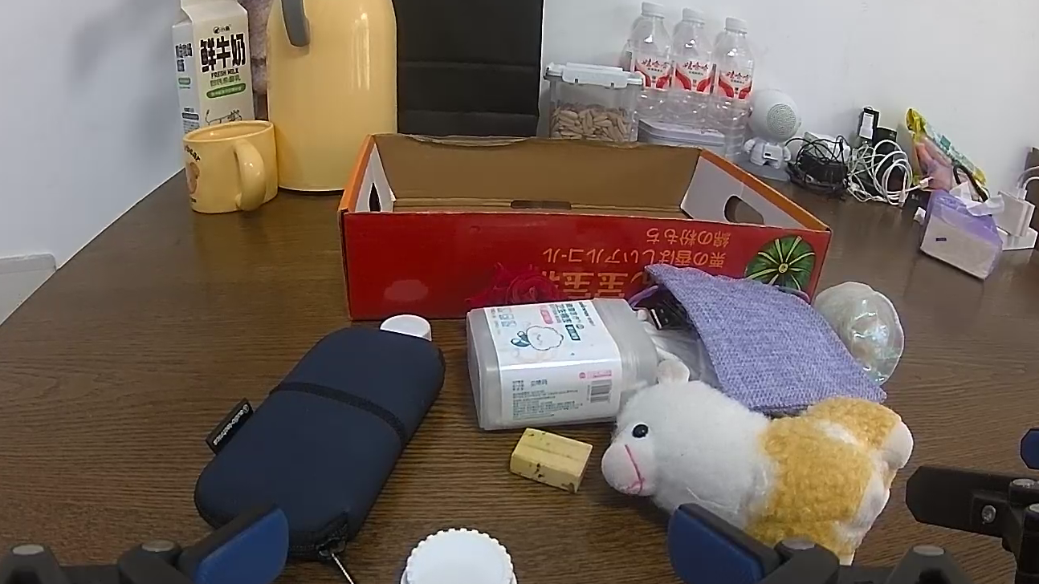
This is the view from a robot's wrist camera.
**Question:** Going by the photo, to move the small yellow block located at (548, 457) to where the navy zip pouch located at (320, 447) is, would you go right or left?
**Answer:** left

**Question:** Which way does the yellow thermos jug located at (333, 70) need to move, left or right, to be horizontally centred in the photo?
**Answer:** right

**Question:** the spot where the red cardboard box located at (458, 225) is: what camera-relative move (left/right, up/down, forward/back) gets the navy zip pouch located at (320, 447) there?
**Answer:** right: 5.0 cm, then up: 11.0 cm, then forward: 10.4 cm

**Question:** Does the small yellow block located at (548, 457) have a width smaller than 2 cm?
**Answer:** no

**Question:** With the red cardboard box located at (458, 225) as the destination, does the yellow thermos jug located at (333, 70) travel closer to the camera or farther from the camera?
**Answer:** closer

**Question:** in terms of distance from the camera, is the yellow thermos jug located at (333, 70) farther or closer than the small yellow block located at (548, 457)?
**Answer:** farther

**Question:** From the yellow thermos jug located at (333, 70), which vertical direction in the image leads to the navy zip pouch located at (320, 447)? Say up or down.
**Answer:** down

